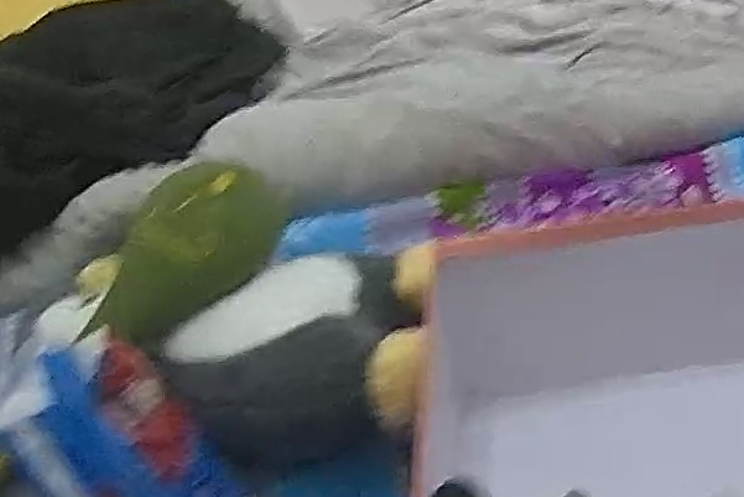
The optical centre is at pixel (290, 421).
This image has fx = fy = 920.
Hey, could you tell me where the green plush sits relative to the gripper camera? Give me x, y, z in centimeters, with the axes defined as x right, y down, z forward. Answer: (-7.2, -6.7, 57.2)
